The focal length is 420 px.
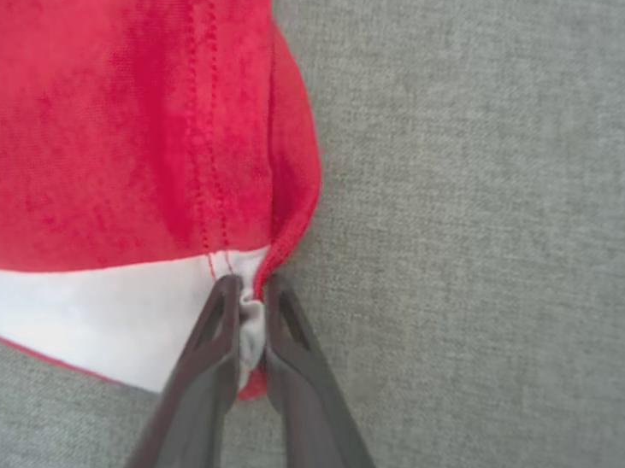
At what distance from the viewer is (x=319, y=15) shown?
10.8 centimetres

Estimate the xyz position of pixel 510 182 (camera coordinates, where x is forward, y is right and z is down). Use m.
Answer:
(0.101, 0.045, -0.012)

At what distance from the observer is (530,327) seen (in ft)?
0.316

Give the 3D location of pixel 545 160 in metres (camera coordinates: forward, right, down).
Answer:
(0.102, 0.053, -0.017)

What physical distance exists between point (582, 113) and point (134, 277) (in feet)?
0.368

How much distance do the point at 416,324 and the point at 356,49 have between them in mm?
68

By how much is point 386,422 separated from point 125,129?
0.301 feet

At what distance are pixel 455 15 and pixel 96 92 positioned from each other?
0.297ft

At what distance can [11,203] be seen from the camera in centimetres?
9.2

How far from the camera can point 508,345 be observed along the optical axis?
0.096 metres

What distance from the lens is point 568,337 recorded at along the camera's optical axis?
96mm

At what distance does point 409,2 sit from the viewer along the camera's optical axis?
109 mm

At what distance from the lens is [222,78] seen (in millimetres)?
97

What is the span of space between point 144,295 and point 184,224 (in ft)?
0.064

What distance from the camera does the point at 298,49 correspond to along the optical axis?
0.348 ft

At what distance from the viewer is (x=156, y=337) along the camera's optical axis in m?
0.093

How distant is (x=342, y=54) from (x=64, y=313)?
0.093 metres

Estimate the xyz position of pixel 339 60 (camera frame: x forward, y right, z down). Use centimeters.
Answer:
(10.6, 0.6, -4.3)
